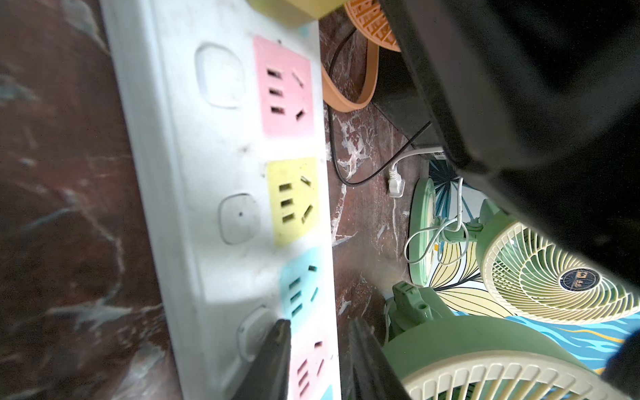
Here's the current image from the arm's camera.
1. Answer this for the image: the surface at (325,320) closer to the camera than the surface at (356,252)?
yes
2. Say how far the surface at (356,252) is from the surface at (163,331). Tell me briefly.
It comes to 178 mm.
3. Seen from the camera, which is farther off, the surface at (509,237) or the surface at (163,331)? Tell me briefly.
The surface at (509,237) is more distant.
4. So how far away from us is the surface at (330,307) in this picture? Tell me briefly.
It's roughly 135 mm from the lens.
5. What's the distance from my viewpoint to the surface at (191,264)? Tell me briefly.
66 mm.
6. Tell me the distance from the camera to the surface at (486,209). Tell me briefly.
I'd estimate 483 mm.
7. In the actual world, the surface at (330,307) is how far from the surface at (325,320)? Tell me briefly.
Somewhere around 8 mm.
